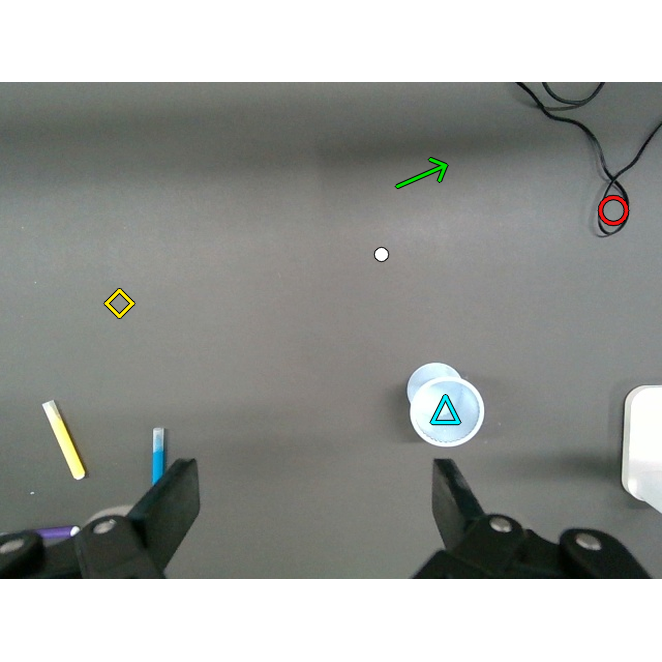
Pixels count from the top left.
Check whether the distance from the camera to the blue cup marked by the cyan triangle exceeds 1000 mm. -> No
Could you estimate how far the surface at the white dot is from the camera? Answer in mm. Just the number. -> 569
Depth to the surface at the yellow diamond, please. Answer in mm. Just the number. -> 599
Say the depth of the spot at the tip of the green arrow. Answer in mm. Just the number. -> 550
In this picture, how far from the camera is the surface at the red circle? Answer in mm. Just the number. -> 544
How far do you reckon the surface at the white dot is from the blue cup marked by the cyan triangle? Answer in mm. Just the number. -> 243
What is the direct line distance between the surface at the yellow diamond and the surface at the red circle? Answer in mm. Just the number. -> 720
